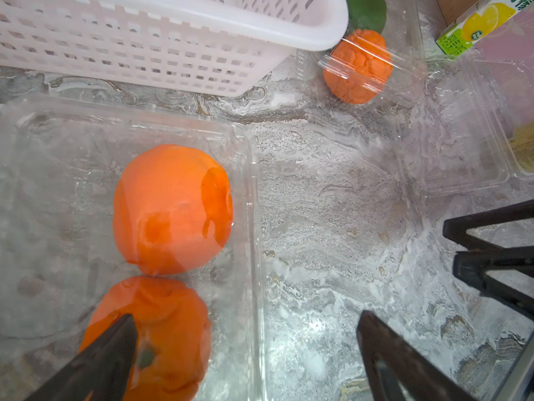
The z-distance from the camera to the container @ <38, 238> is 0.149 metres.
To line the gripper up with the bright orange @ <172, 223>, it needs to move 0.037 metres to the left.
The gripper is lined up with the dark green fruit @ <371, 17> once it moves 0.137 metres to the right and 0.136 metres up.
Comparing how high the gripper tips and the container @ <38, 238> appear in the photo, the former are lower.
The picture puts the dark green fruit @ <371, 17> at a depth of 0.252 metres.
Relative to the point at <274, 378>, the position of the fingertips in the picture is higher.
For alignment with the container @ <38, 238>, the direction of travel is left.
